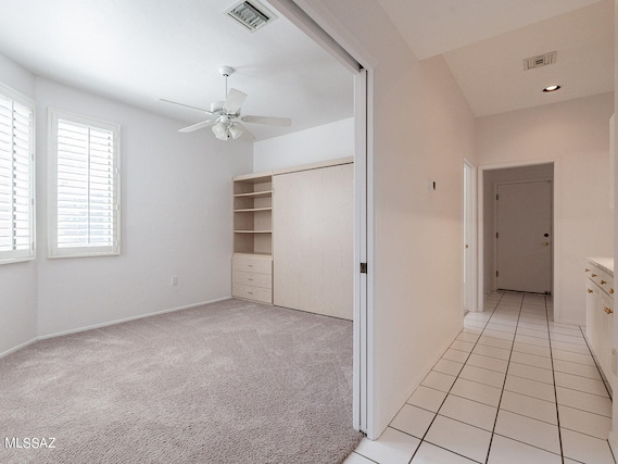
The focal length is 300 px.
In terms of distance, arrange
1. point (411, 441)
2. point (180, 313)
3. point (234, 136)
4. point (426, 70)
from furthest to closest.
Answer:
1. point (180, 313)
2. point (234, 136)
3. point (426, 70)
4. point (411, 441)

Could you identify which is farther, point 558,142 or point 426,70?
point 558,142

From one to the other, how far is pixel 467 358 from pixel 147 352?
2958 mm

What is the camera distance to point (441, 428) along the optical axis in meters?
1.75

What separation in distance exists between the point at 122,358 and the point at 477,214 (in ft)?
14.9

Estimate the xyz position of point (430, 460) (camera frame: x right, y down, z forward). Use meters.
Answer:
(0.61, 1.14, 1.51)

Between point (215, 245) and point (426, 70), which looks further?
point (215, 245)

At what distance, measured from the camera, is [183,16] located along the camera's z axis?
2.21 meters

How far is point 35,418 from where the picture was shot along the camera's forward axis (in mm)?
1812

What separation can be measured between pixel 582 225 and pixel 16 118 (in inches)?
244

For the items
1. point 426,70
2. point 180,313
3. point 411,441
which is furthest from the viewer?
point 180,313

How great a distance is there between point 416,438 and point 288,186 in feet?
11.4

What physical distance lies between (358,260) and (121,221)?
3333 mm

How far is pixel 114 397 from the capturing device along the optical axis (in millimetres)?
2061

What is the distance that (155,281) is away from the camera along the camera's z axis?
4092mm

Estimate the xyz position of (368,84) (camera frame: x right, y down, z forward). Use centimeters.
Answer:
(34, -83, 169)

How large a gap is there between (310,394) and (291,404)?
17 cm

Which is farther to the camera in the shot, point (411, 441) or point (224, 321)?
point (224, 321)

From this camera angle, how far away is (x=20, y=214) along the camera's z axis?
287 centimetres

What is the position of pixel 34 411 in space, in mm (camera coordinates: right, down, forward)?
(-1731, 1129, 1890)

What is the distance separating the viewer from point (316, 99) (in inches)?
145

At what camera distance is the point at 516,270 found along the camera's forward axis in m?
5.61

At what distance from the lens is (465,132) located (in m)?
3.69
